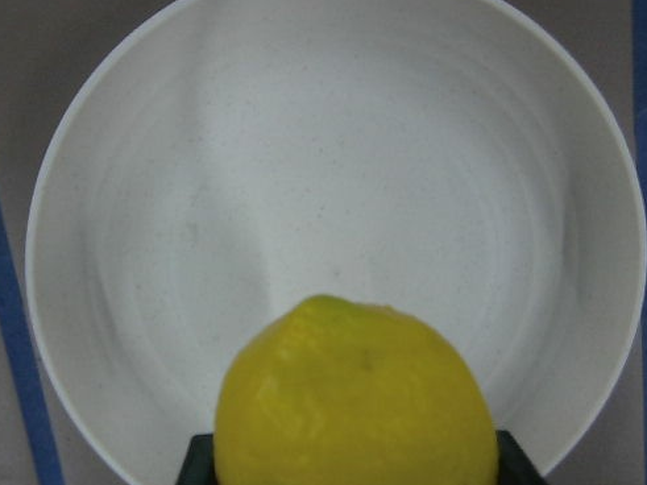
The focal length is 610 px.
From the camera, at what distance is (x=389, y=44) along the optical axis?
0.20 metres

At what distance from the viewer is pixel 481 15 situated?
18.5cm

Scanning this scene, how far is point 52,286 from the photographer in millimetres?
195

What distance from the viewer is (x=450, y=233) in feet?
0.72

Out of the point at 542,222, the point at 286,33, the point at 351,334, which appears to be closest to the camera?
the point at 351,334

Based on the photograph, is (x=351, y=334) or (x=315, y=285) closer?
(x=351, y=334)

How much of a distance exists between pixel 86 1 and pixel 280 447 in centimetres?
15.8

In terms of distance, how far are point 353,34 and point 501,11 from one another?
0.04 m

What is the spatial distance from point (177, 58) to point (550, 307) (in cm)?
15.3

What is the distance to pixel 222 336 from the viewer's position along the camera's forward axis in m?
0.22

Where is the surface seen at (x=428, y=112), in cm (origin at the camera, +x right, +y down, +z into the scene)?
(3.5, -4.4, 20.8)

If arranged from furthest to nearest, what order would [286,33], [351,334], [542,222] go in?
[542,222] → [286,33] → [351,334]

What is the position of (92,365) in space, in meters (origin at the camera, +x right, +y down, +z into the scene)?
(-0.078, 0.042, 0.206)

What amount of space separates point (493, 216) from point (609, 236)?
0.04 metres

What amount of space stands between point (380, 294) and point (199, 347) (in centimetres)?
6.8

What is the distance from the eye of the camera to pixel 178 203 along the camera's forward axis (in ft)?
0.69

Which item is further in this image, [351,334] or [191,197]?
[191,197]

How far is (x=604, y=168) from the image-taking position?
0.20m

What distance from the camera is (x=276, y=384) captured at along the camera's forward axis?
13.0 centimetres

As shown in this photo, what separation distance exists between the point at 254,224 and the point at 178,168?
0.03 meters

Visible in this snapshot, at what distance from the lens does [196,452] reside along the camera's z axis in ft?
0.47

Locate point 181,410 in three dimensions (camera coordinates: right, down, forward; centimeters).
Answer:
(-5.2, 6.1, 22.1)
